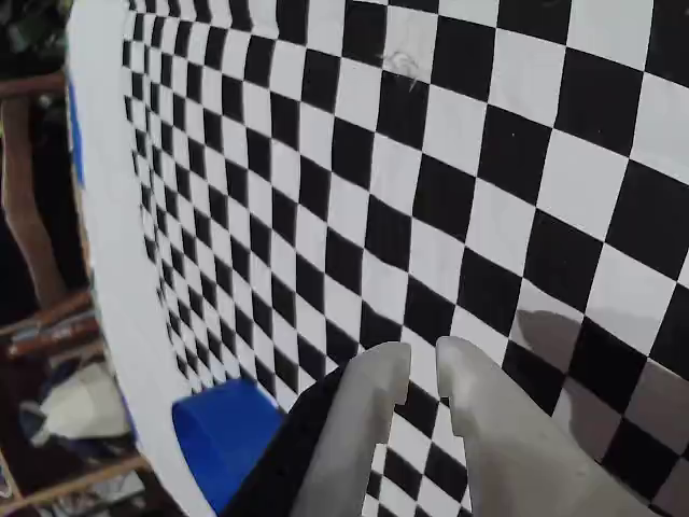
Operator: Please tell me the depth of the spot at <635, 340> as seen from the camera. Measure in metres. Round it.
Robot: 0.13 m
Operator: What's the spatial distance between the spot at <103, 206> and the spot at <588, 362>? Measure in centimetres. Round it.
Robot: 46 cm
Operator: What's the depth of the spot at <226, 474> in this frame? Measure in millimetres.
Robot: 353 mm
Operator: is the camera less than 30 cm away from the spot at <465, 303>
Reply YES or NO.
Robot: YES
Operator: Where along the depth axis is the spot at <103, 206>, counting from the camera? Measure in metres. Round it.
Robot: 0.48 m
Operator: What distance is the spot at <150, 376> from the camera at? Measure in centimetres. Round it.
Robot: 51 cm
